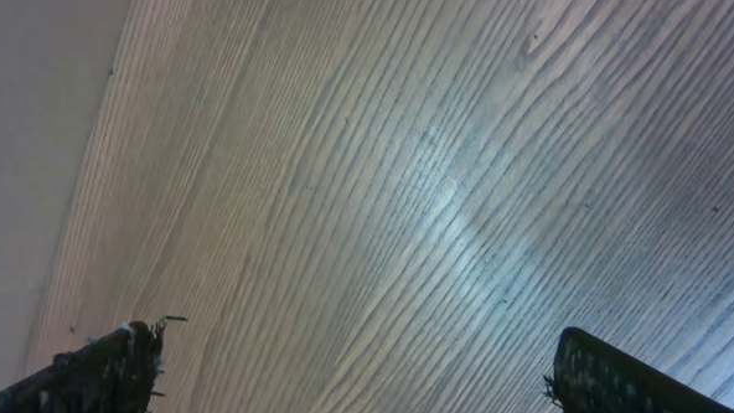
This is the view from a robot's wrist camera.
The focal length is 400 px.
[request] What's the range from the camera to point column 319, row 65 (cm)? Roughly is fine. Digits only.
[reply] 32
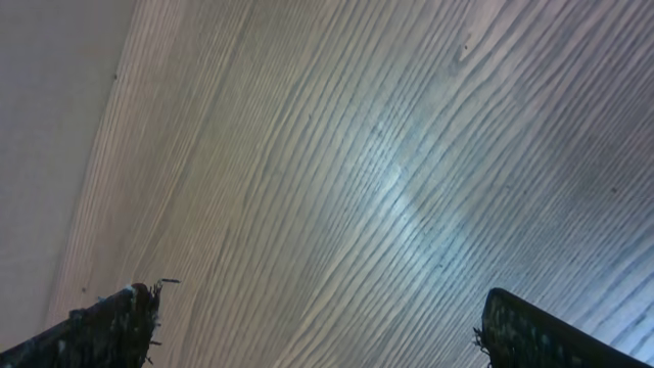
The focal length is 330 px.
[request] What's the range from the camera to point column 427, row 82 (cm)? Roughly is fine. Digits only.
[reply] 26
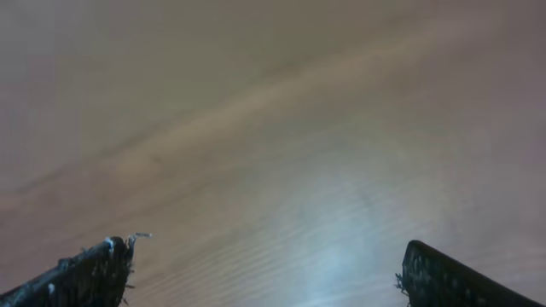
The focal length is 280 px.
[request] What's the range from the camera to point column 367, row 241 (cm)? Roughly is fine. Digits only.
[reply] 36
